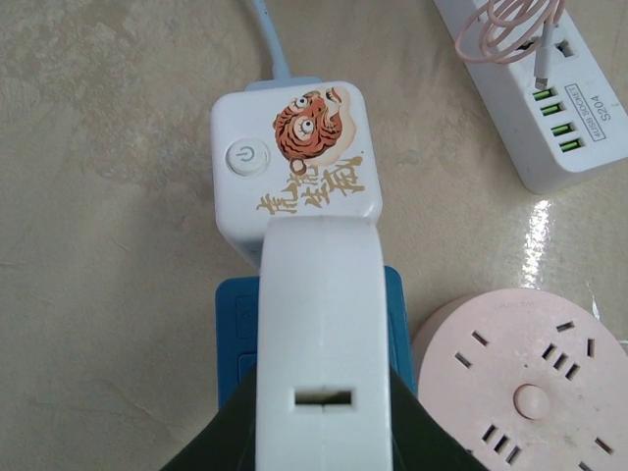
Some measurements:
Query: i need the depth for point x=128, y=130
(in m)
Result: 0.227 m
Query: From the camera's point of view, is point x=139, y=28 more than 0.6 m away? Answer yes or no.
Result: no
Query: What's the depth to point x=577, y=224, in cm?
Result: 21.5 cm
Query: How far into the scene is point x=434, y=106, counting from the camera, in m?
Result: 0.232 m
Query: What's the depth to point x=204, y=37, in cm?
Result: 24.3 cm
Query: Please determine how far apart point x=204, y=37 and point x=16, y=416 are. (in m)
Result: 0.236 m
